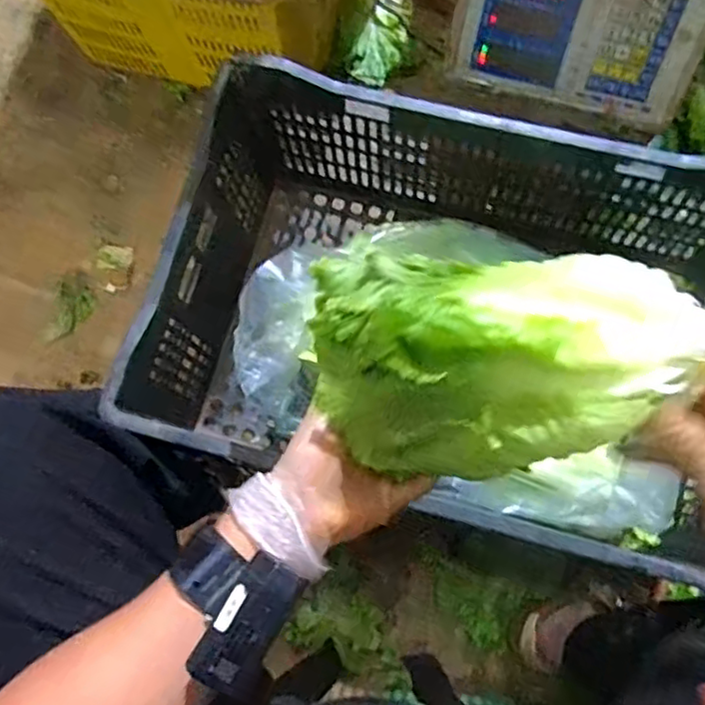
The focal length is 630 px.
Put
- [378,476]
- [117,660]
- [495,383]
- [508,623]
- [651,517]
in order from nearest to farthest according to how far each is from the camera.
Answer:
1. [495,383]
2. [117,660]
3. [378,476]
4. [651,517]
5. [508,623]

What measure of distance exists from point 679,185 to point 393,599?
0.60 meters

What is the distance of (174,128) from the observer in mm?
977

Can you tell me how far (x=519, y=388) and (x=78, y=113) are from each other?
0.99 meters

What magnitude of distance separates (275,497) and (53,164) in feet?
2.92

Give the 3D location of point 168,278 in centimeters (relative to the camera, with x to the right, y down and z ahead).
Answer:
(-18.0, -7.3, 62.5)

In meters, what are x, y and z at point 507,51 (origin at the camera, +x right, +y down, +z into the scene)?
(0.158, -0.305, 0.634)

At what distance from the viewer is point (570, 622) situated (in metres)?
0.70

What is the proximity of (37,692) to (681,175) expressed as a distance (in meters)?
0.68

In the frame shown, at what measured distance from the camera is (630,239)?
742 mm

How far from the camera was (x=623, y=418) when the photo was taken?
0.28 m

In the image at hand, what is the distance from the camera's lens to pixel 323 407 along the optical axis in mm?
370

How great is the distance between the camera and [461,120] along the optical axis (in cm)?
63.9

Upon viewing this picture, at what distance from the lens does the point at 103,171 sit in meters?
1.02

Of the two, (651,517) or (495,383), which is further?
(651,517)

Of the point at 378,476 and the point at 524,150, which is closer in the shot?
the point at 378,476

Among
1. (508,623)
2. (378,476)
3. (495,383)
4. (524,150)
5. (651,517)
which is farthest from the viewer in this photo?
(508,623)

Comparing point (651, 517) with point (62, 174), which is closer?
point (651, 517)

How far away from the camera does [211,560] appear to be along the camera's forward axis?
36.3cm

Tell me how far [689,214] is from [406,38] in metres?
0.57

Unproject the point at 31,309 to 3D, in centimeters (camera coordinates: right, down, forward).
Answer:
(-50.4, -6.8, 101.0)

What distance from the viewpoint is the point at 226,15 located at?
832mm

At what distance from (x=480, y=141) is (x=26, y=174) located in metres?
0.76
